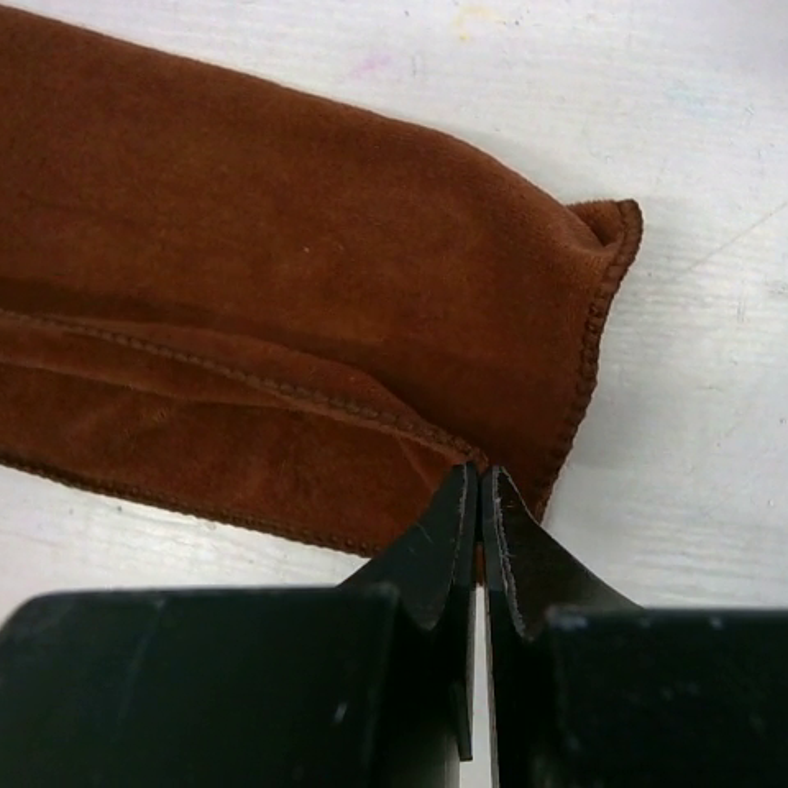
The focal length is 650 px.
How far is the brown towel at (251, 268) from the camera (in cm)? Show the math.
Real size ≈ 14.0 cm
Opposite edges: (183, 509), (301, 94)
Size in the image = sqrt((301 - 183)^2 + (509 - 94)^2) = 431 px
Distance = focal length * real size / size in the image = 650 * 14.0 / 431 = 21.1 cm
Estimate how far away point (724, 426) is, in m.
0.198
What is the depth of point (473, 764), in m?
0.212
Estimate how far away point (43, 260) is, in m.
0.215
